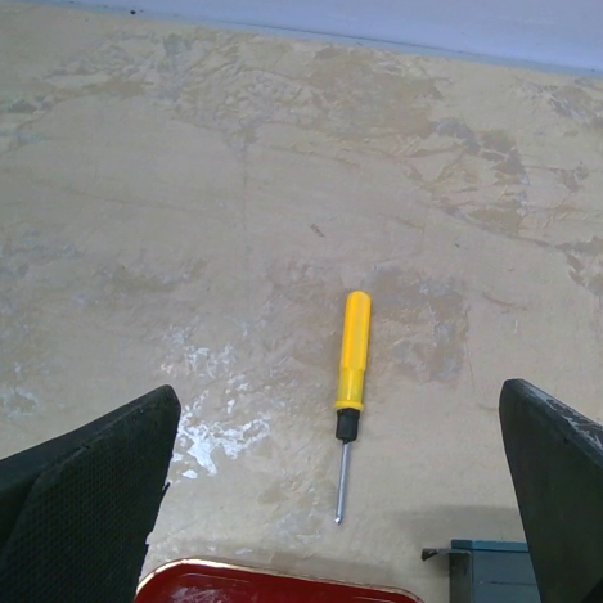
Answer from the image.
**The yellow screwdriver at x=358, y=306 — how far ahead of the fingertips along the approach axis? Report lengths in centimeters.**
Approximately 16.4 centimetres.

